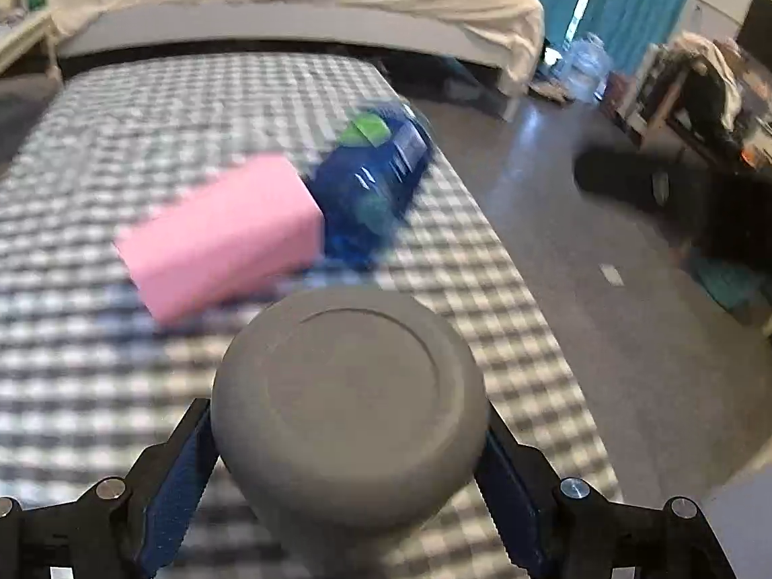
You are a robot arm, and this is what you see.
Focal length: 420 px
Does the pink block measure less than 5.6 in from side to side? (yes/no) yes
